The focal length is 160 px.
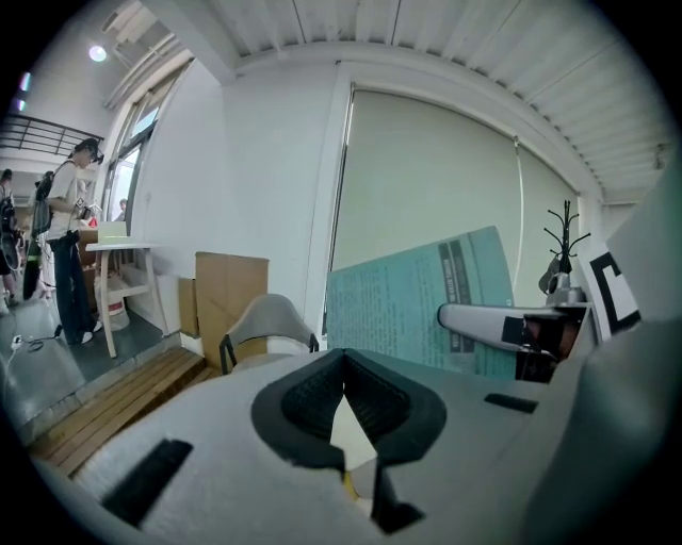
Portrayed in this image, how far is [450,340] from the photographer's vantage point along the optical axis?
0.463 ft

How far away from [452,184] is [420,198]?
1.049ft

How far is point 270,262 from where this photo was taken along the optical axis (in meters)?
0.975

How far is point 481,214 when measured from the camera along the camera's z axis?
3.349 ft

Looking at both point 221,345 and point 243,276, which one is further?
point 243,276

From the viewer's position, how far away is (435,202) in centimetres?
104.2

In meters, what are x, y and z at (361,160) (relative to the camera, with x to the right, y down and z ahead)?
(0.160, -0.836, 1.030)

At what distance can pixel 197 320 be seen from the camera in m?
1.031

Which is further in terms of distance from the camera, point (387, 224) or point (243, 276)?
point (387, 224)

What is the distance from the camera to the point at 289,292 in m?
0.998

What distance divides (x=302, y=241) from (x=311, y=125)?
31.61 inches

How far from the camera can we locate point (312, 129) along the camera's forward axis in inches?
32.97

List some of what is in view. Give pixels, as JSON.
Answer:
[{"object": "book", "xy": [421, 302]}]

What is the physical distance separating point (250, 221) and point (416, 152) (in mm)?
1305

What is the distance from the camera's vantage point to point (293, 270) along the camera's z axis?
3.202ft

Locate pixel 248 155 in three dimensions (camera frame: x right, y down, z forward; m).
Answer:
(-0.633, -0.821, 0.880)

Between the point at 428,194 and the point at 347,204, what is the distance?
61.6cm

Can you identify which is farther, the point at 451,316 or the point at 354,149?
the point at 354,149
